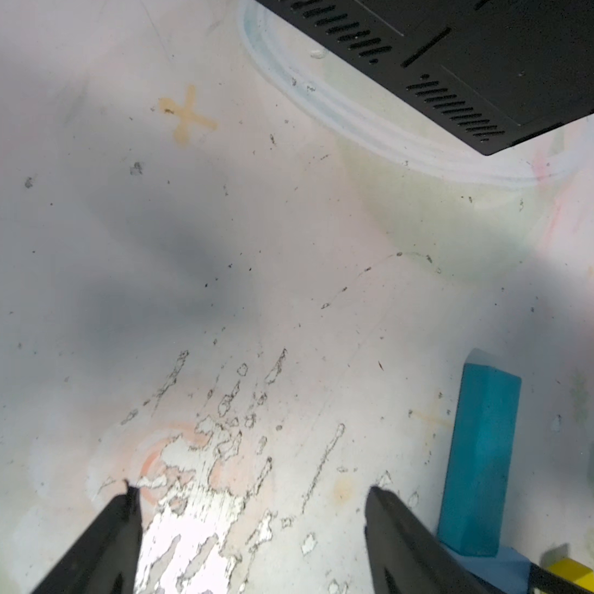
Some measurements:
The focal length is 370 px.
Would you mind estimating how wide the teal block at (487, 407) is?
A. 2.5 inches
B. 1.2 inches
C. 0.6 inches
B. 1.2 inches
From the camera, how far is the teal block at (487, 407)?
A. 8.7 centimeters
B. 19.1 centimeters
B. 19.1 centimeters
